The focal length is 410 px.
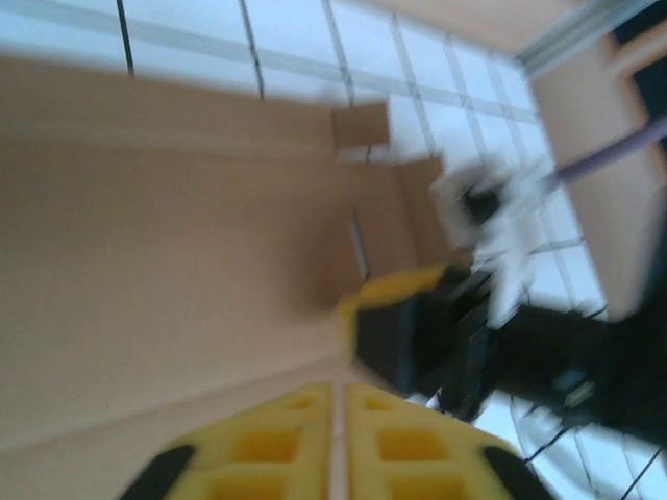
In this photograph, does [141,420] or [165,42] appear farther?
[165,42]

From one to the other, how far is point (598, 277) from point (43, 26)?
69.2 centimetres

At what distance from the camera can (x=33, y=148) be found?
229 millimetres

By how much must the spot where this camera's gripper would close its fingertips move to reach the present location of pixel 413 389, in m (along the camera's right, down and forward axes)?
(0.043, 0.040, 0.130)

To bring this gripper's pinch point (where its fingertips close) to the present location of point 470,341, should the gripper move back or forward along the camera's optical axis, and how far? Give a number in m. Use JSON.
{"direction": "forward", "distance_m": 0.102}

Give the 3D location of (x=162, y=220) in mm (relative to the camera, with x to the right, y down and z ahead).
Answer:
(-107, -20, 259)

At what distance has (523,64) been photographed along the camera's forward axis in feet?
2.278

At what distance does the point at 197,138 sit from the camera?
11.38 inches

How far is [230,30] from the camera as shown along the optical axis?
33.4 centimetres

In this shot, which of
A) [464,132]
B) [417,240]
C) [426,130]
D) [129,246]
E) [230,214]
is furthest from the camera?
[464,132]

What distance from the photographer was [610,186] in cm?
63.0

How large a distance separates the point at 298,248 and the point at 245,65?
0.515 ft

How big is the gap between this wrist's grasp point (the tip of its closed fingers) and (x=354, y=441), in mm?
28

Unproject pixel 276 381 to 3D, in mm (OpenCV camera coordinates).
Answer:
(-36, 85, 272)

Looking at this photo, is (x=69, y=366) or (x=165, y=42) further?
(x=165, y=42)

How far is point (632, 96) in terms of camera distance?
1.988 ft

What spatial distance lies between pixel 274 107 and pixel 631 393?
0.299 metres

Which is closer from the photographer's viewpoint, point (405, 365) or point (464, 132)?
point (405, 365)

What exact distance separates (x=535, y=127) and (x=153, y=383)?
62.2 centimetres

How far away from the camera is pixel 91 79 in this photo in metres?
0.258

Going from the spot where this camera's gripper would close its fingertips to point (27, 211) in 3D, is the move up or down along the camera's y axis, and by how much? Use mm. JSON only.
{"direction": "up", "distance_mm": 56}

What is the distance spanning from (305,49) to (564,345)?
0.325m

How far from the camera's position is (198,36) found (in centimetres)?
31.4

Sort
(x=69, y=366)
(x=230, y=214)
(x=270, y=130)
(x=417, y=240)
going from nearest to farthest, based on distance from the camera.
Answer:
(x=69, y=366), (x=230, y=214), (x=270, y=130), (x=417, y=240)

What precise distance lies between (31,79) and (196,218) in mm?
121

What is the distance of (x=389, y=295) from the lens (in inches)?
9.30

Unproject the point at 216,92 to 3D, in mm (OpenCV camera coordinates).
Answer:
(-87, -121, 309)
